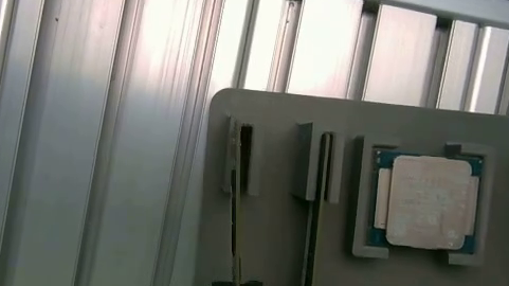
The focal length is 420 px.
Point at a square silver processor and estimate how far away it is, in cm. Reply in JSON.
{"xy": [431, 198], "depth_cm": 19.6}
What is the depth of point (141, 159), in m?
0.212
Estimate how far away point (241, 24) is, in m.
0.213
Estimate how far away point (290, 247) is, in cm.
20.7
